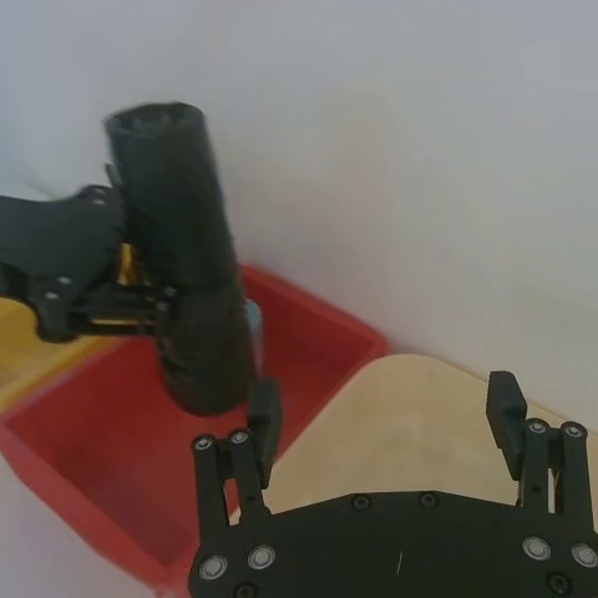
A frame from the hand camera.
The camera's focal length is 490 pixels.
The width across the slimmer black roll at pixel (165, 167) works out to 0.040m.
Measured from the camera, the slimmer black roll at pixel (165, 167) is 0.186m away.
